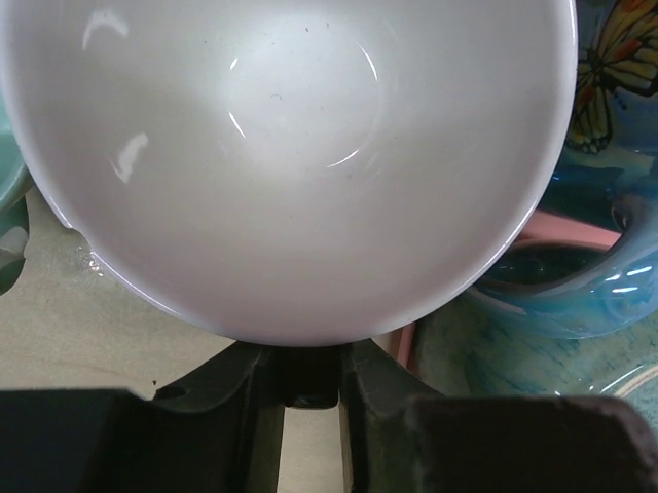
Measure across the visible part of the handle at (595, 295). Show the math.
Physical size ≈ 2.3 cm
Edges: (568, 246), (615, 330)
Size in pixels = √((615 − 568)² + (330 − 246)²) = 96 px
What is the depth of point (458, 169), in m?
0.114
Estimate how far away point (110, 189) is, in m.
0.101
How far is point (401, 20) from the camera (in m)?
0.123
